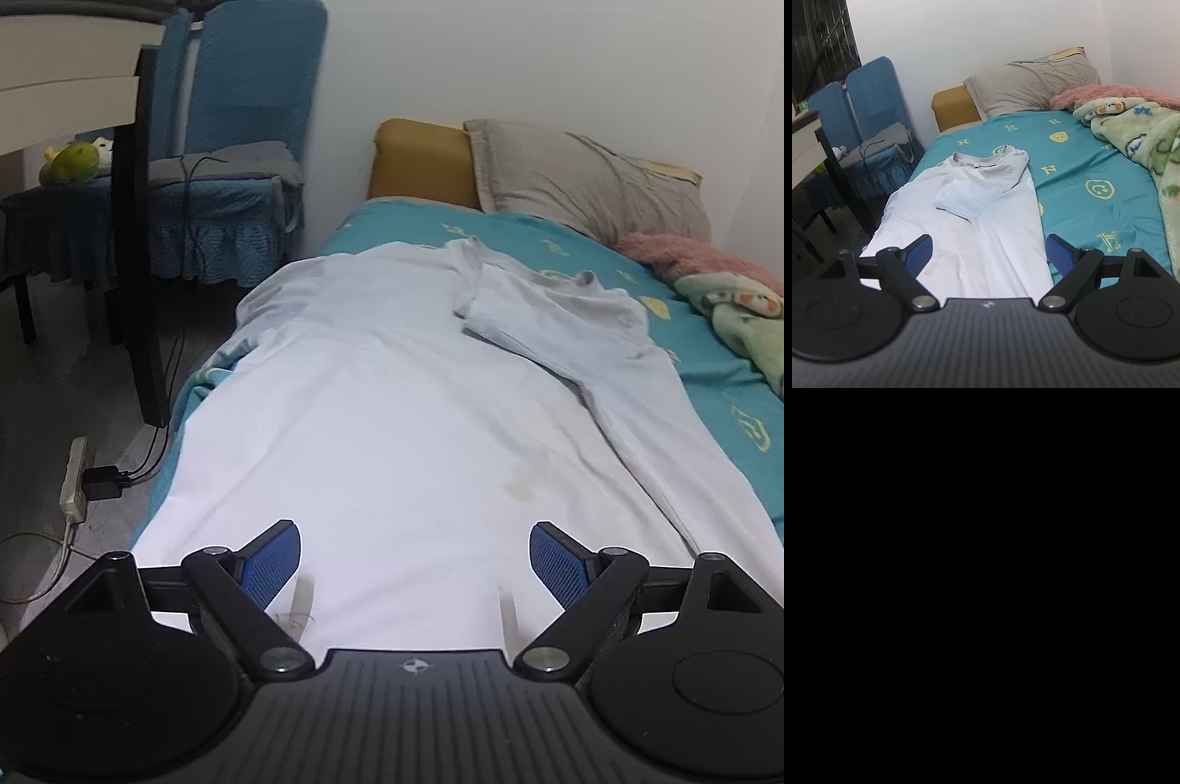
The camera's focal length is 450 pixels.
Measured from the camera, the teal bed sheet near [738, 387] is 50.3 cm away.
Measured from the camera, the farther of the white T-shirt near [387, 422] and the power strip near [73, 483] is the power strip.
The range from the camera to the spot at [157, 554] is 18.2 cm.
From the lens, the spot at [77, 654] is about 4.9 cm away.
